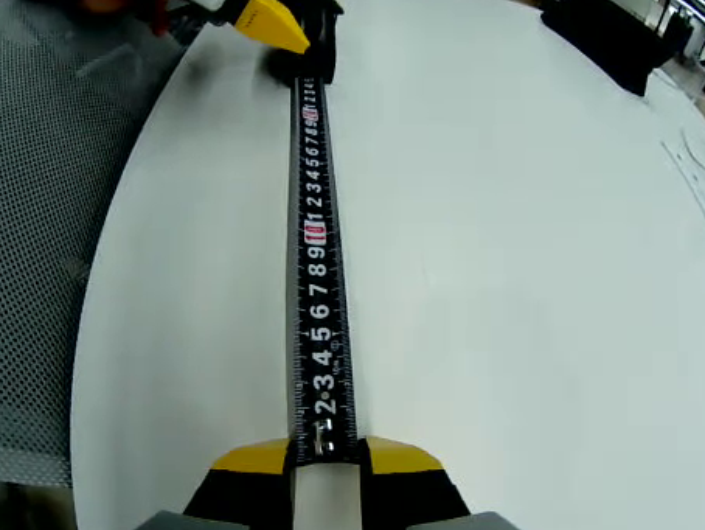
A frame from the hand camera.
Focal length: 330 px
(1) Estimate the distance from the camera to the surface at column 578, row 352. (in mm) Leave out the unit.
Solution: 142
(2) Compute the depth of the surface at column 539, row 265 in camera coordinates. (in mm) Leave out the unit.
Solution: 166
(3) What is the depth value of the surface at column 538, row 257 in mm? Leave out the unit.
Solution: 168
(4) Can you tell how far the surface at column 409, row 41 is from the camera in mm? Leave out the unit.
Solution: 290
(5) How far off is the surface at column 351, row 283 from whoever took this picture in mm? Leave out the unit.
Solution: 157
